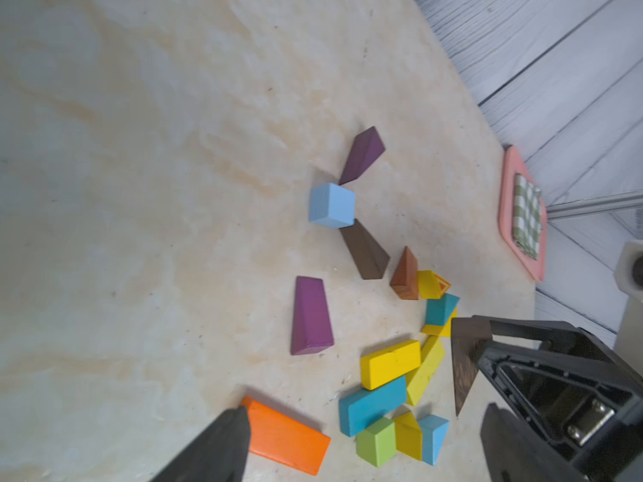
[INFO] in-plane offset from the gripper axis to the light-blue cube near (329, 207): Left 0.024 m; up 0.011 m
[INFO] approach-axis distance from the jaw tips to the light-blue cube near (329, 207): 0.177 m
